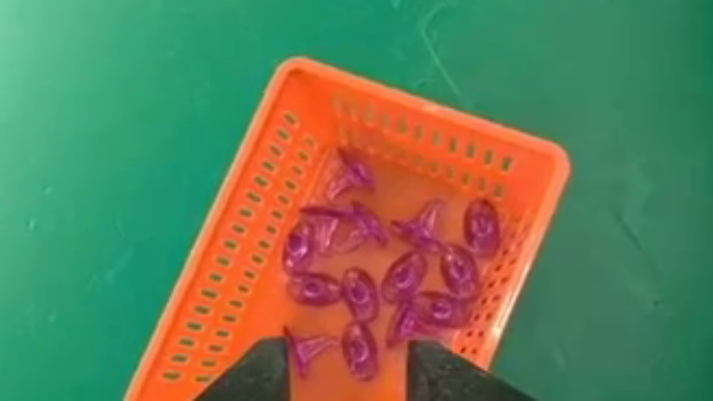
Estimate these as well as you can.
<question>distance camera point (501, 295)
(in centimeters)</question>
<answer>24.6</answer>
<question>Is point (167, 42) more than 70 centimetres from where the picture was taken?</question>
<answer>no</answer>
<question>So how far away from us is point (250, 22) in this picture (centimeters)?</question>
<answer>34.3</answer>
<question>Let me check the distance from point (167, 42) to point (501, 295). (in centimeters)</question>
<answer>20.8</answer>
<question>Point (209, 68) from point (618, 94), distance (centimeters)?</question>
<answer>18.4</answer>
